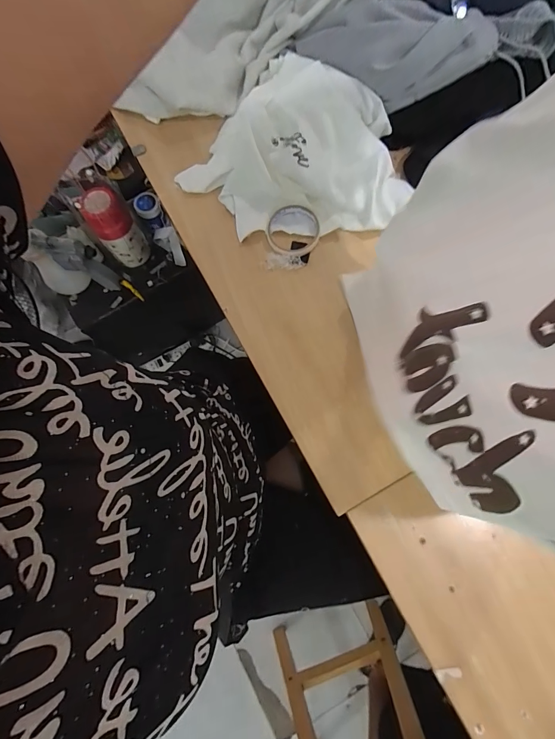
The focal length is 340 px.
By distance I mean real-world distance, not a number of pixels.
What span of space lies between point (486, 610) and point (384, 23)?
81.7 centimetres

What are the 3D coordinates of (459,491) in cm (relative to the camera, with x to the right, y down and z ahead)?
(19.0, 12.8, 35.3)

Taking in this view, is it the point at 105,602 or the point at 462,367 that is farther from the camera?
the point at 462,367

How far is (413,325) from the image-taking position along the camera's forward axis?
15.62 inches

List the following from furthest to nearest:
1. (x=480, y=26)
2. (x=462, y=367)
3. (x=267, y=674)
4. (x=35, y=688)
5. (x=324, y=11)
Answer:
(x=267, y=674)
(x=324, y=11)
(x=480, y=26)
(x=462, y=367)
(x=35, y=688)

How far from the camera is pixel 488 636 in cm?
43.3

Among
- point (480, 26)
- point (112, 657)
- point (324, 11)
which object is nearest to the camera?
point (112, 657)

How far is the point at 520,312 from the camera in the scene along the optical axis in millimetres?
276

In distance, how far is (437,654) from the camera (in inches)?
16.90

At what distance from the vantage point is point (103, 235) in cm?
81.4

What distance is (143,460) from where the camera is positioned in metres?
0.198

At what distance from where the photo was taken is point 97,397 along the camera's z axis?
0.622ft

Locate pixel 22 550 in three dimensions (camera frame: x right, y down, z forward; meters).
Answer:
(-0.120, 0.086, 0.160)

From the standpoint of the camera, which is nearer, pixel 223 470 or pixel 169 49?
pixel 223 470

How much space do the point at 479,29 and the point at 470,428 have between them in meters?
0.576

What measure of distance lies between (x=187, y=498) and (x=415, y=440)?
0.906 feet

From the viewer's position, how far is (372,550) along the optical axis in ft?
1.509

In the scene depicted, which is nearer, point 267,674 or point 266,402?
point 266,402

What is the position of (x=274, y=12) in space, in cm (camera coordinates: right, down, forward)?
(-0.5, -61.8, 58.6)

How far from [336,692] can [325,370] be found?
119.3cm

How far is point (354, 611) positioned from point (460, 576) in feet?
3.187

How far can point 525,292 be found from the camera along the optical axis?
27.6 centimetres

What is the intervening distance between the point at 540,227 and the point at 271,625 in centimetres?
130.7
